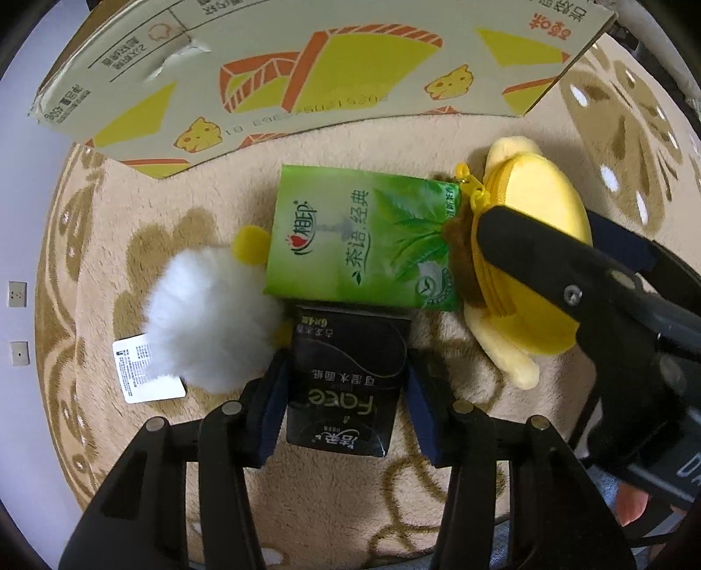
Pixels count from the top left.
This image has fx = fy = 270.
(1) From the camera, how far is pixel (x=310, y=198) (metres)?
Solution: 0.10 metres.
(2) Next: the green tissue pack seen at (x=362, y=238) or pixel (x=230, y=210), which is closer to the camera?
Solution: The green tissue pack seen at (x=362, y=238).
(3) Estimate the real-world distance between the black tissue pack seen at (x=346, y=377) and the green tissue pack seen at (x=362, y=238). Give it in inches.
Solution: 2 inches.
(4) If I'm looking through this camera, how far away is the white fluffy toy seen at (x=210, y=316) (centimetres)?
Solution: 9 centimetres.
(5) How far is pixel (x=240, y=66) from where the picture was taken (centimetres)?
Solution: 7 centimetres.
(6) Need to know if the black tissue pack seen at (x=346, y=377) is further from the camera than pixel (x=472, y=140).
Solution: No.
